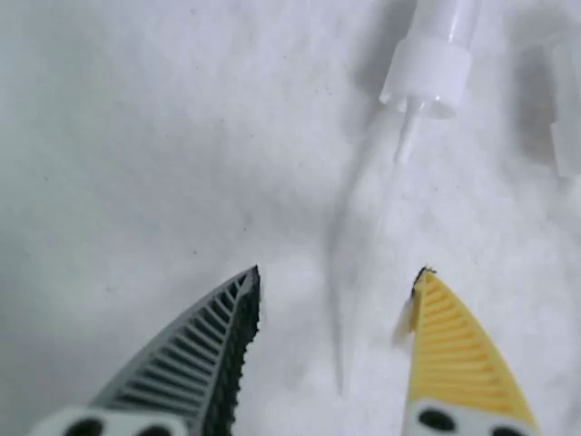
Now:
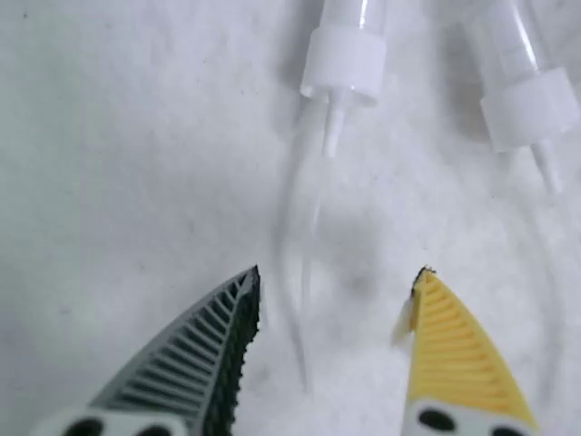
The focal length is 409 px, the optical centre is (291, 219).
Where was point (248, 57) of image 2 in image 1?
[326, 58]
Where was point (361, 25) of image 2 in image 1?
[450, 39]
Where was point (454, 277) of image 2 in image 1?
[500, 294]
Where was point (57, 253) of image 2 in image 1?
[114, 229]
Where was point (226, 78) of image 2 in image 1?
[302, 76]
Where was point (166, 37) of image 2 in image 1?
[248, 29]
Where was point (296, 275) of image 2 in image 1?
[345, 275]
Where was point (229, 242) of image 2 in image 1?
[283, 236]
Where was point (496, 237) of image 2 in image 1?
[546, 259]
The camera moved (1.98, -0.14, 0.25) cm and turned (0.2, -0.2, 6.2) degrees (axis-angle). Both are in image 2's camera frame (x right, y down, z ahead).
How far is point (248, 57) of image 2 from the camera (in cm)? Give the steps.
Same point in image 1: (326, 58)
Lens distortion: small
Corrected for the turn = (326, 58) rotated by (-0.2, 0.2, -6.2) degrees = (310, 57)
Shift in x = 310 - 248 = 62 px
Pixels from centre = 310 - 291 = 19 px
Depth = (focal length * move right - pixels from centre * move ahead) / shift = (409 * 1.98 - 19 * 0.25) / 62 = (809.82 - 4.75) / 62 = 805.07 / 62 = 13.0 cm
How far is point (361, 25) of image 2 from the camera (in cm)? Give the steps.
Same point in image 1: (450, 39)
Lens distortion: small
Corrected for the turn = (450, 39) rotated by (-0.2, 0.2, -6.2) degrees = (431, 24)
Shift in x = 431 - 361 = 70 px
Pixels from centre = 431 - 291 = 140 px
Depth = (focal length * move right - pixels from centre * move ahead) / shift = (409 * 1.98 - 140 * 0.25) / 70 = (809.82 - 35) / 70 = 774.82 / 70 = 11.1 cm
